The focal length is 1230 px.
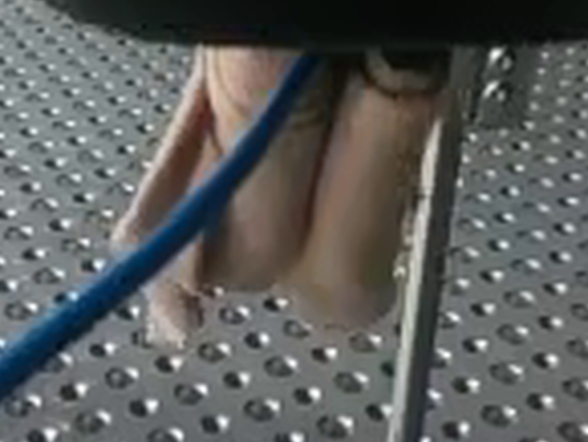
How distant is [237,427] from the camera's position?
0.323 m

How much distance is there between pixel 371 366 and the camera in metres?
0.350

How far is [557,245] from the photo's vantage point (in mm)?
416

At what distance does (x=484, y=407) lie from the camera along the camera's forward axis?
13.33 inches

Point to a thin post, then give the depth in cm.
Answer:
(423, 281), 27.0 cm

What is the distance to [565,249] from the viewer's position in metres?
0.414

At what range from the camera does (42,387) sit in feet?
1.087

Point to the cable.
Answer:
(30, 346)

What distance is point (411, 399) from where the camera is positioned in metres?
0.286

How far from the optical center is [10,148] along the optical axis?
45.1cm

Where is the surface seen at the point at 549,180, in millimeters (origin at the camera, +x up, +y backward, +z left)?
(15, -457, -94)

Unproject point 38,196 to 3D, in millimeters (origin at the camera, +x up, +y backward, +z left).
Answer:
(8, -422, 88)
